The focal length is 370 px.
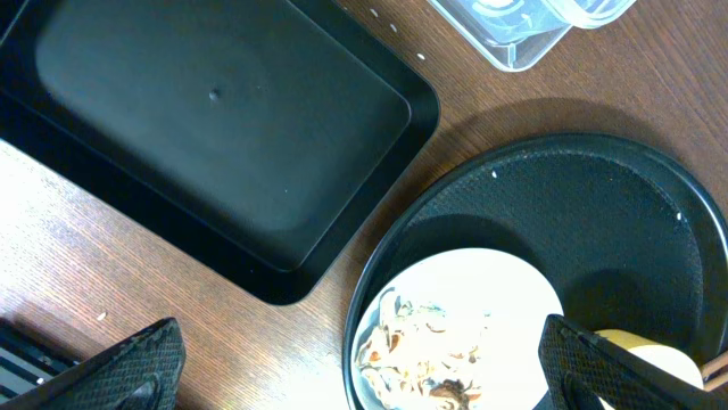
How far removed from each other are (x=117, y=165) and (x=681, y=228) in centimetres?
47.6

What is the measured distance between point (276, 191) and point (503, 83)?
19.7 cm

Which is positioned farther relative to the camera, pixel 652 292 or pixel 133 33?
pixel 652 292

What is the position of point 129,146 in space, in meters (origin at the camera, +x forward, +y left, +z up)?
(0.264, 0.171, 0.043)

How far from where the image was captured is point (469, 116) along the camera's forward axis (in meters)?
0.29

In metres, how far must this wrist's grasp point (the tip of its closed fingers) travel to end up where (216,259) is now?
0.20

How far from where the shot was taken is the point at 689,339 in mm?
358

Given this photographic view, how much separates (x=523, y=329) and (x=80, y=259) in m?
0.37

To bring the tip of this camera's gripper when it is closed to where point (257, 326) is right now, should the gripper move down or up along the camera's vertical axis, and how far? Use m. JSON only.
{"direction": "down", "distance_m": 0.066}

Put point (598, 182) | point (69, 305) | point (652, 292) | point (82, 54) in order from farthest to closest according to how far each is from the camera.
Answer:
point (652, 292)
point (598, 182)
point (69, 305)
point (82, 54)

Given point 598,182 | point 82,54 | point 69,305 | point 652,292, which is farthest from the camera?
point 652,292

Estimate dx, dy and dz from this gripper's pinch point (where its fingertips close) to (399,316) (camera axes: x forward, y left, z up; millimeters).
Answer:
(209, -29, -57)

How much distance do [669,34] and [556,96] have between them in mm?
107

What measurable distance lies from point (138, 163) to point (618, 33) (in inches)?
15.18

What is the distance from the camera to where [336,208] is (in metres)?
0.29

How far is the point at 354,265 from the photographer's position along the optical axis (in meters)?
0.31

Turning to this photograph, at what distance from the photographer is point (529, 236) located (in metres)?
0.32

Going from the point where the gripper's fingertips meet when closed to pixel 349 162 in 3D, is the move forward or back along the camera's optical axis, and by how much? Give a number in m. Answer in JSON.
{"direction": "forward", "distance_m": 0.191}

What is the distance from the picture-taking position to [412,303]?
30.7 centimetres

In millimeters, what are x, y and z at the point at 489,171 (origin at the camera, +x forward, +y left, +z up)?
(301, -101, 28)

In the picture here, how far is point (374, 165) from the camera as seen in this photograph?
0.950ft

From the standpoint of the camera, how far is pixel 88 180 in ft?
0.81

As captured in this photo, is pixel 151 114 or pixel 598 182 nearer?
pixel 151 114

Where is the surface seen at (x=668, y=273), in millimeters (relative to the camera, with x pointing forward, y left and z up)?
(342, -283, -63)

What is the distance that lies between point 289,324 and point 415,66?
230mm

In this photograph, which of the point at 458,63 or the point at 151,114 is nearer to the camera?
the point at 151,114

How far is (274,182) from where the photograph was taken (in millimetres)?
282
